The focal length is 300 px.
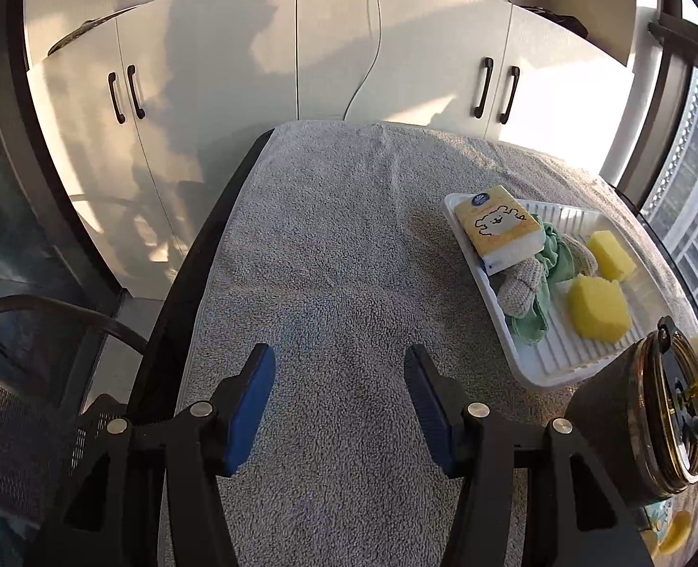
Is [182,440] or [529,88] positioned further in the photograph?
[529,88]

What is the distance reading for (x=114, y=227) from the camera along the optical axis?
71.3 cm

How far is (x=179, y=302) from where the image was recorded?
210 mm

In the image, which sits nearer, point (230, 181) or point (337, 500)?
point (337, 500)

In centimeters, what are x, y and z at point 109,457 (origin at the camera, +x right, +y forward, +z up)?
(-6.0, 4.8, -4.5)

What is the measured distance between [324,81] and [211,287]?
0.444 meters

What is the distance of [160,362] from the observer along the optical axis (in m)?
0.176

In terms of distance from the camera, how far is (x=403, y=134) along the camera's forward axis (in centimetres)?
42.6

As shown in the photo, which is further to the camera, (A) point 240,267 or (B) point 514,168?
(B) point 514,168

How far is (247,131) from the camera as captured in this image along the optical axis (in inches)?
20.81

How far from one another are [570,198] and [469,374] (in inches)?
14.63

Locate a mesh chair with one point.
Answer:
(10, 402)

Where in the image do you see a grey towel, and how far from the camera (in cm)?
(340,266), 23.7 cm

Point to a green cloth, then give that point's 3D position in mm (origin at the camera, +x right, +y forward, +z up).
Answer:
(554, 256), at (177, 214, 22)

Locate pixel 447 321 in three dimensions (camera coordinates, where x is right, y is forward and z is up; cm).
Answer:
(7.2, 21.1, -2.8)

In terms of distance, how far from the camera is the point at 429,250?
25.5 cm

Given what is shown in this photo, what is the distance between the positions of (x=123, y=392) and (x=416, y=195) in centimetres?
109.5

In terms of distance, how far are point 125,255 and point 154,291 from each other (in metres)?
0.201

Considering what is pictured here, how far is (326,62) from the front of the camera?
0.425 metres

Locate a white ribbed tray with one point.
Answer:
(529, 373)

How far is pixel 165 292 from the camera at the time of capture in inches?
38.46

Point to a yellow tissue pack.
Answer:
(500, 227)
